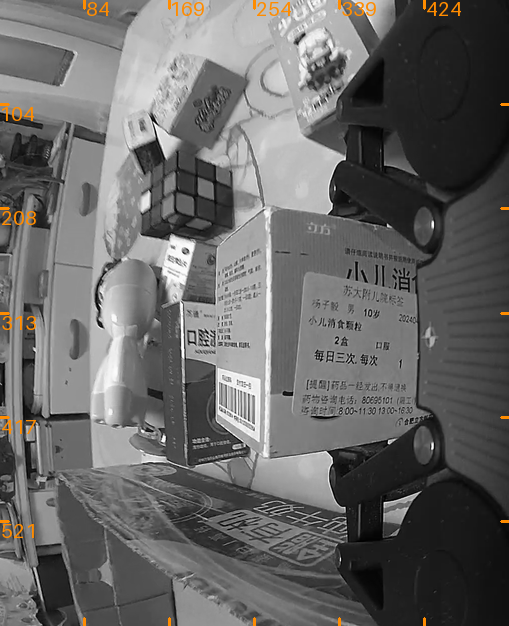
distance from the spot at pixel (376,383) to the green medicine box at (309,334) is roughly 2.7 centimetres
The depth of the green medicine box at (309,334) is 10.3 centimetres.
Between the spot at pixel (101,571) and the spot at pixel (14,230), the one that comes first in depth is the spot at pixel (101,571).
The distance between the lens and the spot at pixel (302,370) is 10.2 centimetres.
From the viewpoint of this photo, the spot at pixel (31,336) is 114.3 centimetres away.
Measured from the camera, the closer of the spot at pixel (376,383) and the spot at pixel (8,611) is the spot at pixel (376,383).
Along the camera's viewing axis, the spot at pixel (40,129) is 120.7 centimetres out.
